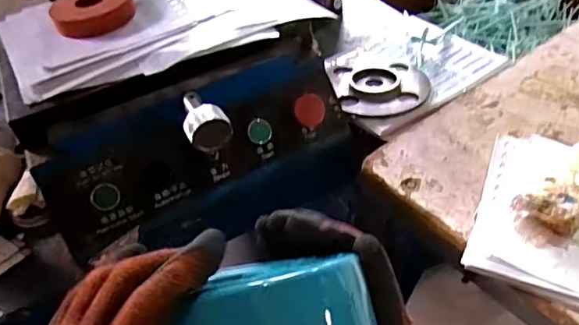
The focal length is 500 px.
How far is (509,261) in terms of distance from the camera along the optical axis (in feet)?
1.499

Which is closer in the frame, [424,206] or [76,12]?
[424,206]

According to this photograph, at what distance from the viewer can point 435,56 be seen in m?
0.763

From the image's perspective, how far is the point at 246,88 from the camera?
582mm

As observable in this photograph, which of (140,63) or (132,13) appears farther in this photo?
(132,13)

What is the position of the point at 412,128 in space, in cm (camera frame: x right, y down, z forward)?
(15.9, -4.4, 63.7)

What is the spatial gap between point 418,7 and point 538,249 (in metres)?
1.013

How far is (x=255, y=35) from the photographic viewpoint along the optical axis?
1.929 feet

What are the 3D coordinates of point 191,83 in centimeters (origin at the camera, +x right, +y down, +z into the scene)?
(-11.0, -9.0, 56.9)

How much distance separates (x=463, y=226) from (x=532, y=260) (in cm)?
7.6

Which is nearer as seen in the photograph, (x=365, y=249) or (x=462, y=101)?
(x=365, y=249)

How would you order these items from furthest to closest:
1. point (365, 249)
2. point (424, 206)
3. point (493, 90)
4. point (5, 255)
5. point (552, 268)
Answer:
1. point (493, 90)
2. point (5, 255)
3. point (424, 206)
4. point (552, 268)
5. point (365, 249)

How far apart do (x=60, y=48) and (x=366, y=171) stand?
391mm

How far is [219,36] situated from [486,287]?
1.330 feet

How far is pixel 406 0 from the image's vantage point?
1.286 meters

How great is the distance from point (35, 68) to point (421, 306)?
1.731 ft

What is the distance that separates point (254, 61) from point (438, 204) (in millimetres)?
264

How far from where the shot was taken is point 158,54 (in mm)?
578

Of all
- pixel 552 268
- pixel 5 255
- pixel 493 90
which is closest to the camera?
pixel 552 268

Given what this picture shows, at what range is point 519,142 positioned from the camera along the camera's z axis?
572 mm

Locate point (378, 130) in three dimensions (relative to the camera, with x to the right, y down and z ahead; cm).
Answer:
(11.6, -4.1, 64.2)

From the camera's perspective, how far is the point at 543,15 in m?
1.146

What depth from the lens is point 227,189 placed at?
23.54 inches
